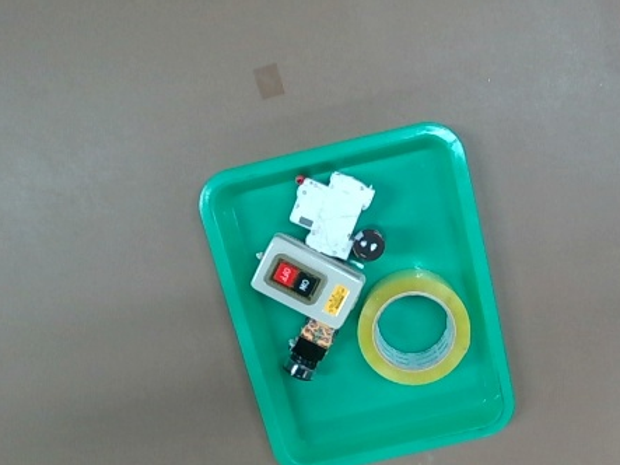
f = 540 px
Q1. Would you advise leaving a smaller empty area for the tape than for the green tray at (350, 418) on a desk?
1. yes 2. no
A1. 1

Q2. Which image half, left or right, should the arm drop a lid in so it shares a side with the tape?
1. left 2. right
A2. 2

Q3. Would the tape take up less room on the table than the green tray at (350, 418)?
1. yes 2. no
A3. 1

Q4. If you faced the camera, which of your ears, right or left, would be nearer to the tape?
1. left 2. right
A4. 1

